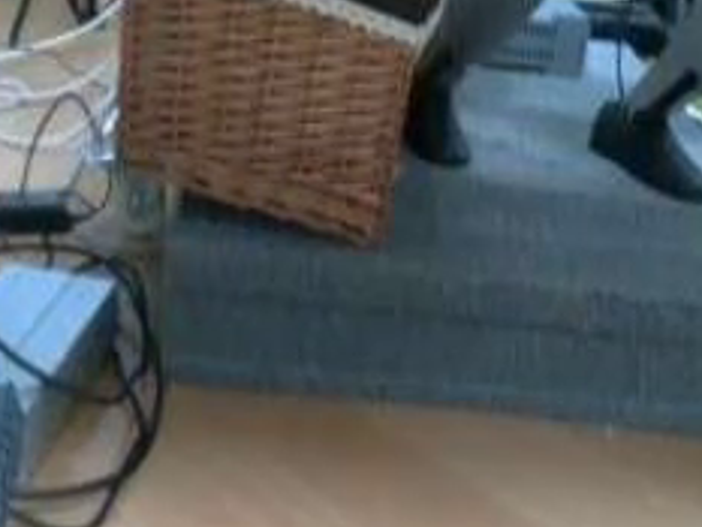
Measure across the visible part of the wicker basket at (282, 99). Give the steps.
True size: about 28.6 cm
Edge pixels: (122, 51), (399, 135)
Size in the image = sqrt((399 - 122)^2 + (135 - 51)^2) = 289 px
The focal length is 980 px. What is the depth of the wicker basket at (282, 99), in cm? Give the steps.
Distance = focal length * true size / size in the image = 980 * 28.6 / 289 = 97.0 cm
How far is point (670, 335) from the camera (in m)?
1.032
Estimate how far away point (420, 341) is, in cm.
103.2
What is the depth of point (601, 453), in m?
1.024
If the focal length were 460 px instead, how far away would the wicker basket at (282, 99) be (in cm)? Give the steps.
Distance = focal length * true size / size in the image = 460 * 28.6 / 289 = 45.5 cm
